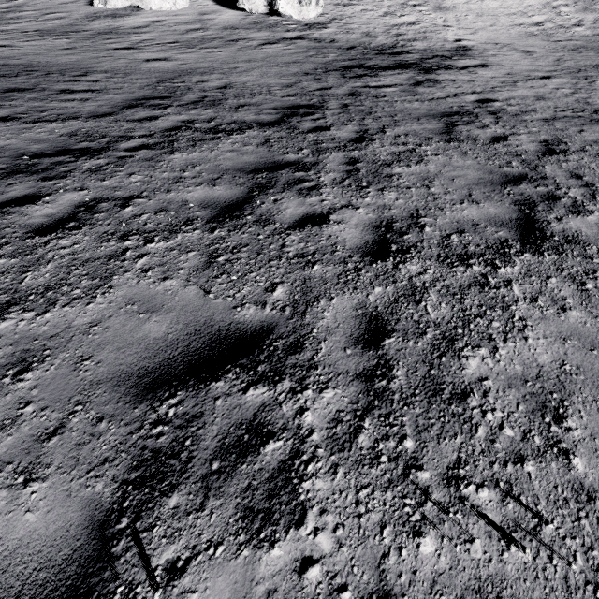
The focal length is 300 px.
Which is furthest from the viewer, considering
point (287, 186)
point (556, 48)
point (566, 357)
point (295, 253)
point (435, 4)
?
point (435, 4)

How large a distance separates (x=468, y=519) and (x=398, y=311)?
1666 millimetres

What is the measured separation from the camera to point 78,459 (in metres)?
1.94

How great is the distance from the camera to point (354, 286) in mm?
3172

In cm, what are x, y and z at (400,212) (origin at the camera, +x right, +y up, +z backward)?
(146, 125, -433)

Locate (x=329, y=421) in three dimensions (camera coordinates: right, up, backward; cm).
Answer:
(22, -88, -215)

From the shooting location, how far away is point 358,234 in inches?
153

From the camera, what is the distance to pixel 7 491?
1810 millimetres

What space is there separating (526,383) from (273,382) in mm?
2040

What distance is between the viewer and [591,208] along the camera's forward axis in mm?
4633

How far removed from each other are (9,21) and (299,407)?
27.7m

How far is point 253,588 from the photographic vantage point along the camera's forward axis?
61.0 inches

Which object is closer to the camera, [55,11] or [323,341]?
[323,341]

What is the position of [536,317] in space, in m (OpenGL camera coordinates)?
(2.33, -0.18, -2.94)

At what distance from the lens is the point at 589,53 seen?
55.5 feet

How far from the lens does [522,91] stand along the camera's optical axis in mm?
10398

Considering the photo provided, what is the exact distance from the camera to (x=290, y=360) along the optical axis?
250cm

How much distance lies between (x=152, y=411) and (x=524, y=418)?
2735mm

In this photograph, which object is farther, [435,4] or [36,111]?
[435,4]

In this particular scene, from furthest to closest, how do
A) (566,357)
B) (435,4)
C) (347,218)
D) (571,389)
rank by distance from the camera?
(435,4)
(347,218)
(566,357)
(571,389)

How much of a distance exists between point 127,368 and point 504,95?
13.2 m

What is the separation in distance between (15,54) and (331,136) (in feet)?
48.0
